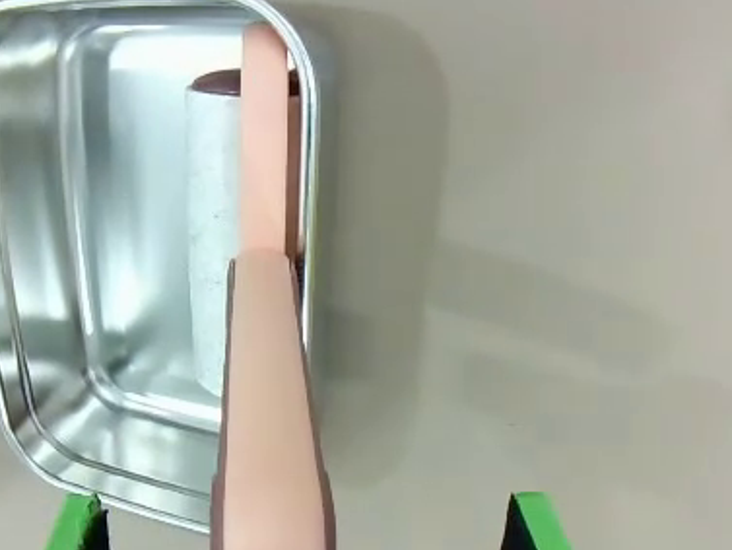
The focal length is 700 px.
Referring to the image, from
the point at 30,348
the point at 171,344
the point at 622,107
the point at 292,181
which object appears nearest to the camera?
the point at 292,181

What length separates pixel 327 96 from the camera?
0.232m

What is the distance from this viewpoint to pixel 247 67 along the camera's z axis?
177 millimetres

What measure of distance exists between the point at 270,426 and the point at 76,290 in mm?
195

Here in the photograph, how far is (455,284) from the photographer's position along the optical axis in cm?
24.4

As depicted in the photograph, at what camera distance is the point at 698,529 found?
0.253 metres

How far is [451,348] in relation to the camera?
25.3 cm

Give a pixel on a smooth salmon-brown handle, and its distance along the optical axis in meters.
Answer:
[268,438], 0.110 meters

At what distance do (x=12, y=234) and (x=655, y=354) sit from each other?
0.776 feet

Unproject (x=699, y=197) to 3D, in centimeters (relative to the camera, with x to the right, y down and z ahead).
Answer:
(10.8, -2.7, 21.2)

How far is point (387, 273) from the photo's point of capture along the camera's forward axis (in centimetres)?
24.9

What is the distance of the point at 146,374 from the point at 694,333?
22.0cm

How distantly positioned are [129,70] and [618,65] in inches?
6.68

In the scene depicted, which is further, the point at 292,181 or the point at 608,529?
the point at 608,529

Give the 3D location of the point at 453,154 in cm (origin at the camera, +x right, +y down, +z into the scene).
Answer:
(2.9, -4.0, 22.8)

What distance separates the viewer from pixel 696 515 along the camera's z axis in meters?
0.251

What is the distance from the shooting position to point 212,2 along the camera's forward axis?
0.186 metres

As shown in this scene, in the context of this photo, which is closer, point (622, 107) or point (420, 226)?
point (622, 107)
